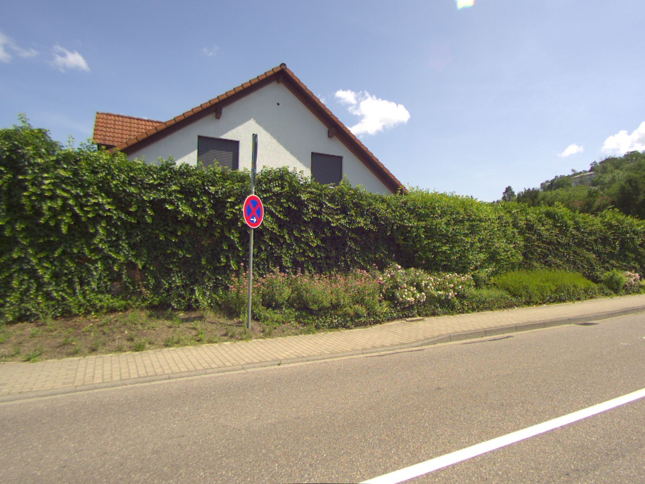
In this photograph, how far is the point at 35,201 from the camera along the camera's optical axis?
22.2 ft

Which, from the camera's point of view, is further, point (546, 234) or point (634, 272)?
point (634, 272)

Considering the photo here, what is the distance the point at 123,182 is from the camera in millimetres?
7499

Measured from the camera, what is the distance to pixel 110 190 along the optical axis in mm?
7344

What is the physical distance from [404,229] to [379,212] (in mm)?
976

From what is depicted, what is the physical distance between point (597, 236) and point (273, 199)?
1431 centimetres

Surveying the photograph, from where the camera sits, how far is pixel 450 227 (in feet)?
36.5

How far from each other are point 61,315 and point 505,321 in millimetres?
8595

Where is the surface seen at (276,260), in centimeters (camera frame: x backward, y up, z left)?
(-912, -41, 106)

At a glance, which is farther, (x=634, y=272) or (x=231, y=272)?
(x=634, y=272)

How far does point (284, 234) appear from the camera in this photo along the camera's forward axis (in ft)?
29.4

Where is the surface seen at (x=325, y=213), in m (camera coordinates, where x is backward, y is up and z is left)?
(-9.39, 0.65, -0.08)

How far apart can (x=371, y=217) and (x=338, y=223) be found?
1.07 metres

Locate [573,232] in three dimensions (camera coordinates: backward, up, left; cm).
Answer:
(-1500, 34, -954)

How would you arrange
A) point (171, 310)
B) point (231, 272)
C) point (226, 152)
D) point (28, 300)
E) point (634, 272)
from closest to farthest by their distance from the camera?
point (28, 300)
point (171, 310)
point (231, 272)
point (226, 152)
point (634, 272)

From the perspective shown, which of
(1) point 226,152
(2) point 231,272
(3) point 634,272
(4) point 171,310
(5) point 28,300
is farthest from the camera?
(3) point 634,272

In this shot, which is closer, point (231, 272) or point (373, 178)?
point (231, 272)

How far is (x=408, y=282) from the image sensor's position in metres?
9.64

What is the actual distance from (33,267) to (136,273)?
5.35 feet

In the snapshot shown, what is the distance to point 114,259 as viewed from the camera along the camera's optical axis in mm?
7384

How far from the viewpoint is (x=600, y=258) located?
53.3 ft

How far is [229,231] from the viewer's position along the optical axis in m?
8.33

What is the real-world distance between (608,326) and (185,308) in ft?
29.2
